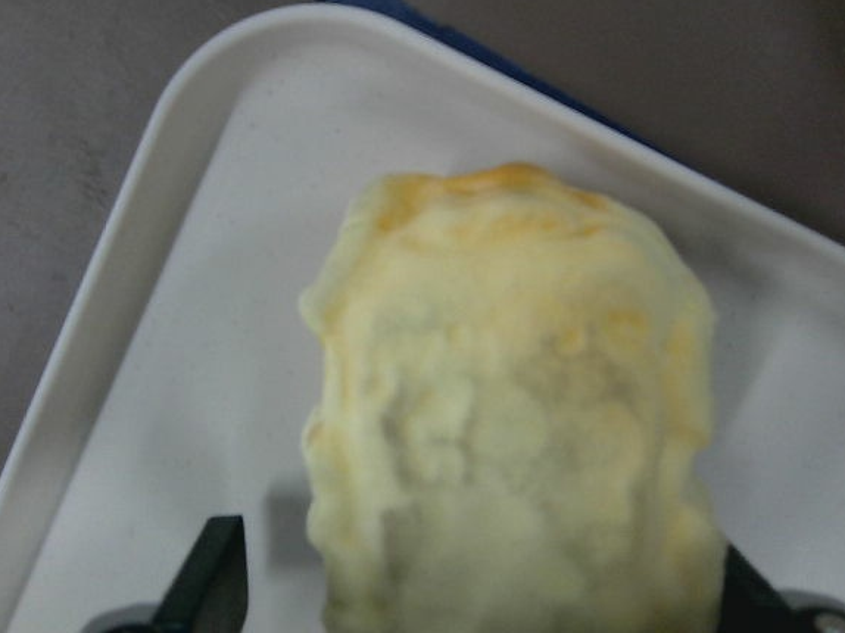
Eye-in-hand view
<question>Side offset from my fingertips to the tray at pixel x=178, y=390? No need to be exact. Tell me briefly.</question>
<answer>About 0.06 meters left, I think.</answer>
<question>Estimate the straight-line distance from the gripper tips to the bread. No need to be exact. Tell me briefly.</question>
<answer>That's about 0.07 meters.</answer>
